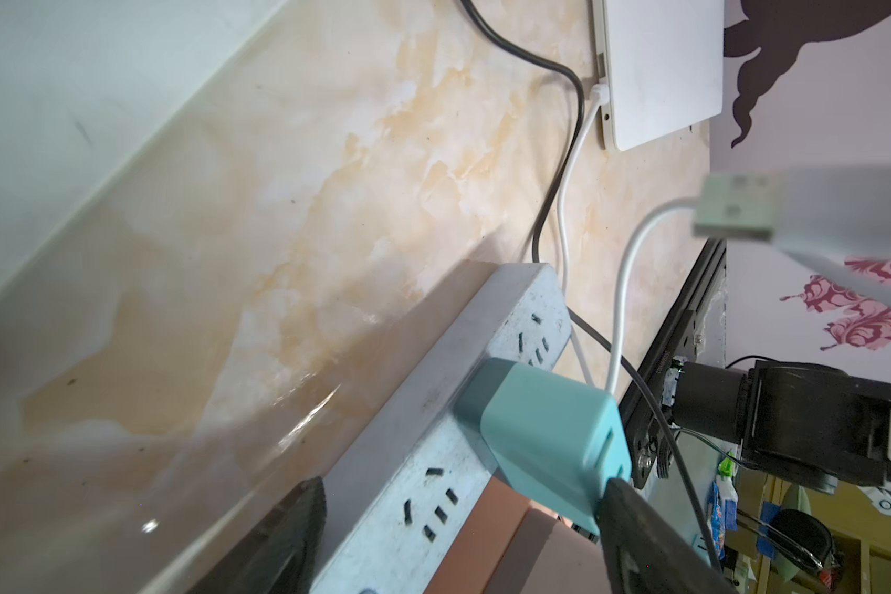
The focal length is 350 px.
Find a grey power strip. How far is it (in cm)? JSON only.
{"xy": [427, 437], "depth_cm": 11.3}
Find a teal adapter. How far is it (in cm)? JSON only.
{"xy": [543, 437], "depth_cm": 10.1}
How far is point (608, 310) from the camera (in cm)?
27.0
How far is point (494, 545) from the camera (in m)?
0.148
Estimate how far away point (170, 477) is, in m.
0.088
